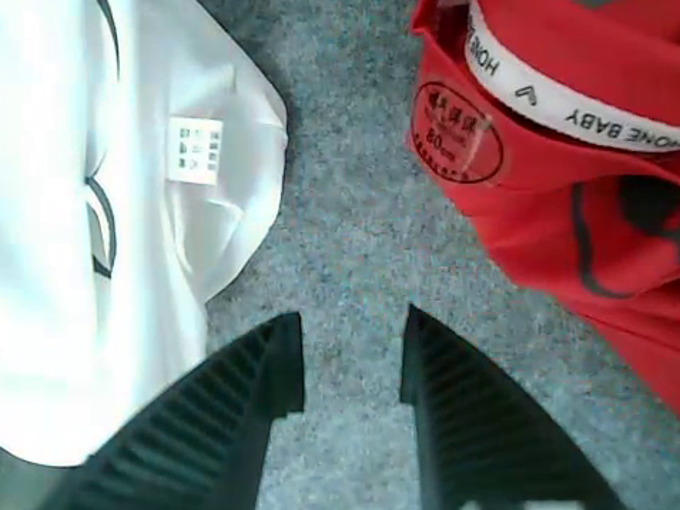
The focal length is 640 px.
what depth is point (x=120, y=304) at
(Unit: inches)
Close to 5.6 inches.
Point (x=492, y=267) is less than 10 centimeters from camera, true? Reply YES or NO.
NO
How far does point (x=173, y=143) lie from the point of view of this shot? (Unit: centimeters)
The camera is 13.2 centimeters from point (x=173, y=143).
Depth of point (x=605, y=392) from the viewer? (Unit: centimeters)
I'd estimate 21.4 centimeters.
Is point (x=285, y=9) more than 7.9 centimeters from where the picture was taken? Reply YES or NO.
YES
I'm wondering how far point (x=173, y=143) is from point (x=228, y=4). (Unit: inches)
That's roughly 2.7 inches.
